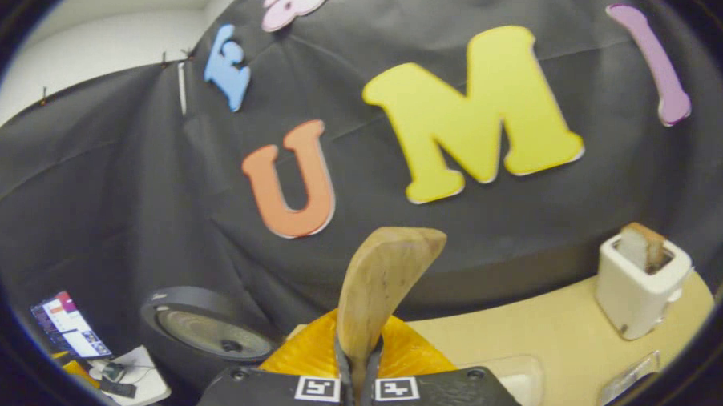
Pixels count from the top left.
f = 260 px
Is point (281, 361) further away from the camera than point (304, 396)? Reply YES or NO.
=> YES.
Estimate depth: the spoon @ (378, 285). No need to be exact.
=> Roughly 9 cm from the viewpoint.
Between point (531, 290) and point (295, 44), how much farther out is the latter? No need to be exact.
=> 9 cm farther.
